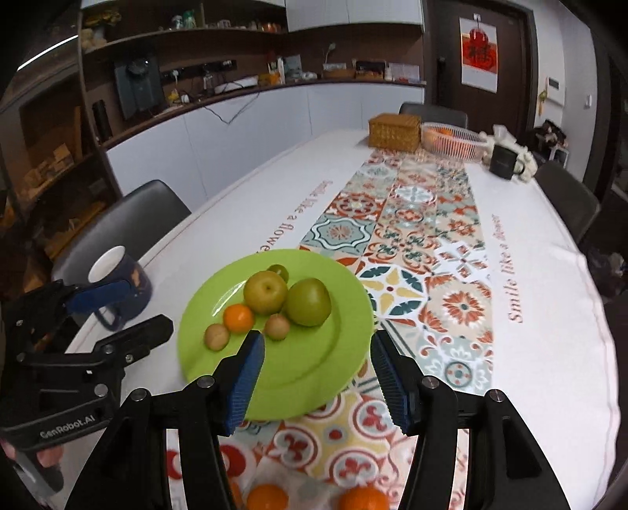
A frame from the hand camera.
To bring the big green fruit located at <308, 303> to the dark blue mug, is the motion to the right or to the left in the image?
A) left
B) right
A) left
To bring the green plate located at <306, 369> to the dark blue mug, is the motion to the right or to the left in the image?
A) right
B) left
B) left
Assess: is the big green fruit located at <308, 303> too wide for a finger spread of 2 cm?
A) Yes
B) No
A) Yes
